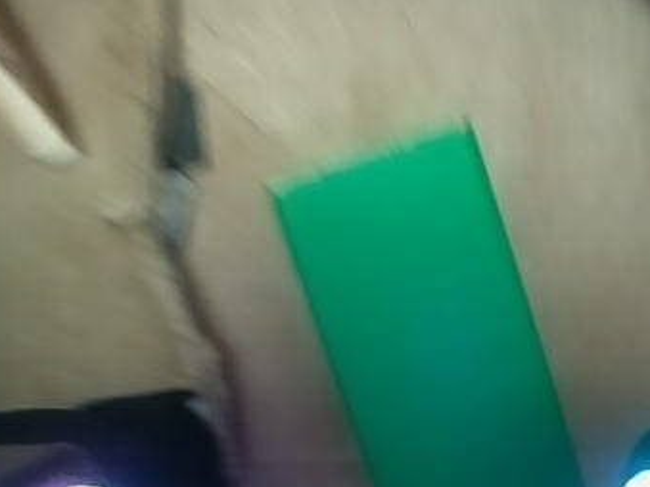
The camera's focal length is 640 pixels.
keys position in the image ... no keys in view
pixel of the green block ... (424, 344)
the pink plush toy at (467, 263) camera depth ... pink plush toy not found
